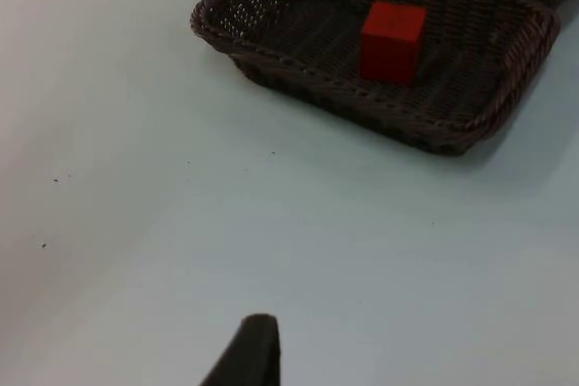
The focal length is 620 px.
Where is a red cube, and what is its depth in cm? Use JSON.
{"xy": [393, 41], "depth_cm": 53.3}
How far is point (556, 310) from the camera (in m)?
0.428
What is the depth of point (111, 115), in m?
0.571
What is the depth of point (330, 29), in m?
0.621
